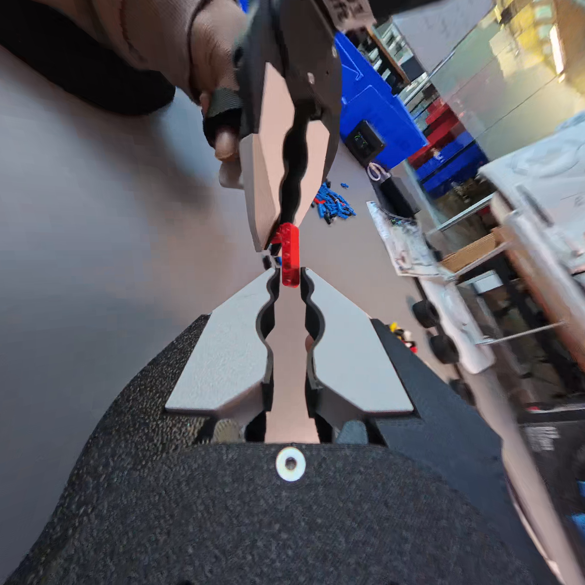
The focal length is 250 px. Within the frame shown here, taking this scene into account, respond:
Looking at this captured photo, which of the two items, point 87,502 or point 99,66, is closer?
point 87,502

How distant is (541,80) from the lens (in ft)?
10.94

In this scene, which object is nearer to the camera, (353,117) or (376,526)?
(376,526)

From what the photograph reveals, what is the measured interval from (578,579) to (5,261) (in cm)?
67.0

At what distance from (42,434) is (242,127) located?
18.1 centimetres

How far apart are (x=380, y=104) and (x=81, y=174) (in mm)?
575

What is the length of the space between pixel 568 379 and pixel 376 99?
154.5cm

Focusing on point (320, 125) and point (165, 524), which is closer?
point (165, 524)

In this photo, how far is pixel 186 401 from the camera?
6.5 centimetres

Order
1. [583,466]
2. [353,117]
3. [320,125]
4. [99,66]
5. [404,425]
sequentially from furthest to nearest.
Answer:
[353,117], [583,466], [99,66], [320,125], [404,425]

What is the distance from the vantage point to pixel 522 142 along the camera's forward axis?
345.8cm

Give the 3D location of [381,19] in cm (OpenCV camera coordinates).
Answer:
(5.4, -16.7, 14.9)

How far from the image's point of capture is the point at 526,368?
3037 millimetres

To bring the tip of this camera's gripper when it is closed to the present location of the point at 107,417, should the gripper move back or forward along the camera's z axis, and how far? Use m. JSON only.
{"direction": "back", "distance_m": 0.091}

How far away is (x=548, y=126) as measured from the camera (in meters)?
3.28

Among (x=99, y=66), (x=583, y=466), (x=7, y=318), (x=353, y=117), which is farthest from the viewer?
(x=353, y=117)

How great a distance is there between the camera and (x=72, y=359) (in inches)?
5.01

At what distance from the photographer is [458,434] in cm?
5.8

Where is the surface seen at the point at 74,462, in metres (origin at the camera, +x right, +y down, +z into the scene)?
(-0.100, 0.078, 0.112)

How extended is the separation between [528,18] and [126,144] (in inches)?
236.33

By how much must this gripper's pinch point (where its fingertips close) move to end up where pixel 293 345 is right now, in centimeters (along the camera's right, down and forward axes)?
(0.1, 6.1, 6.5)

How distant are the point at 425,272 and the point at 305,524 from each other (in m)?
0.51

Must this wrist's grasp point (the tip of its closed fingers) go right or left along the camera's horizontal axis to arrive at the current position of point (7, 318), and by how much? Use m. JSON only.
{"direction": "left", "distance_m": 0.139}

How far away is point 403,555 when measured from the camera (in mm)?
39

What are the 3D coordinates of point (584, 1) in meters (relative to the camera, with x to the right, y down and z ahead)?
(3.431, -3.421, 2.884)

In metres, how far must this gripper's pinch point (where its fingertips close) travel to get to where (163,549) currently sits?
0.13

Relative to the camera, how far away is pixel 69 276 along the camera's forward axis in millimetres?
142
